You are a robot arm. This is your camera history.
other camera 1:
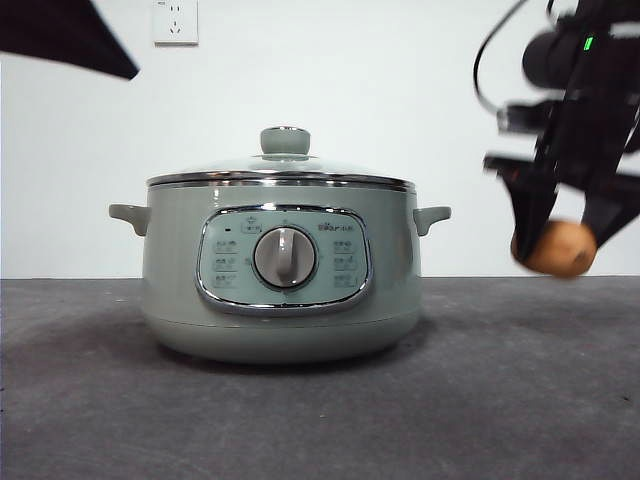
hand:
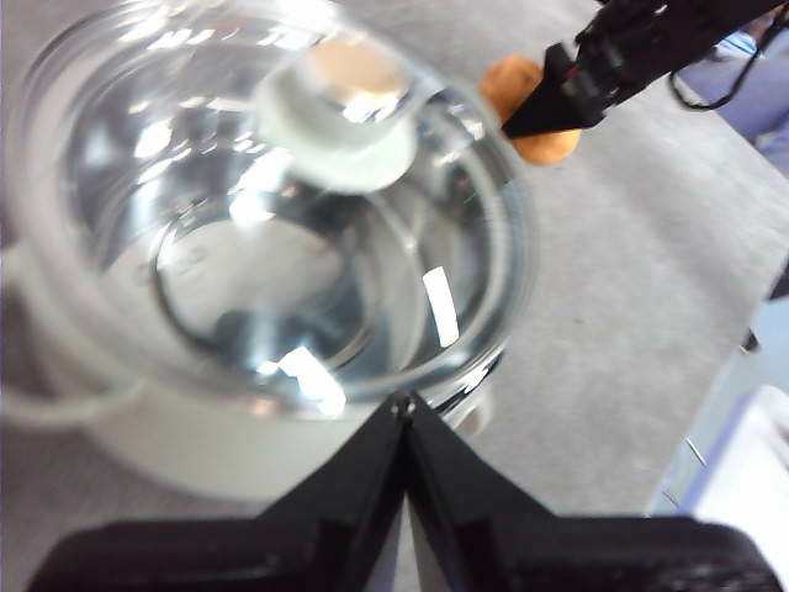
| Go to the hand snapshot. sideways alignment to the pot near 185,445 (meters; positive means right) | -0.090 |
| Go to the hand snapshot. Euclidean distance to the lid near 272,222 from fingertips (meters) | 0.271 |
